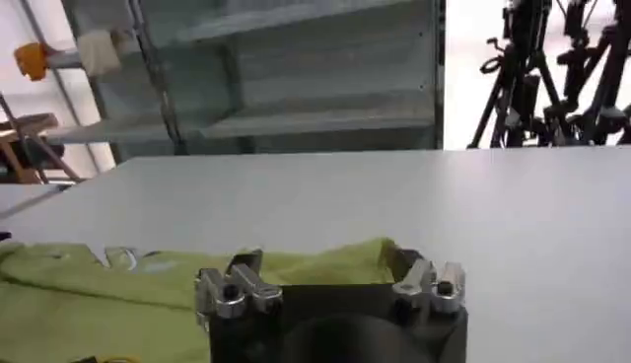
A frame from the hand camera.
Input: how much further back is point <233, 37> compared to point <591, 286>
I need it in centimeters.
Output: Point <233, 37> is 121.5 centimeters farther back.
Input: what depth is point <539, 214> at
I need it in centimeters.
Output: About 37.3 centimeters.
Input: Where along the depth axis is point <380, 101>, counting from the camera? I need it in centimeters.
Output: The camera is 127.0 centimeters from point <380, 101>.
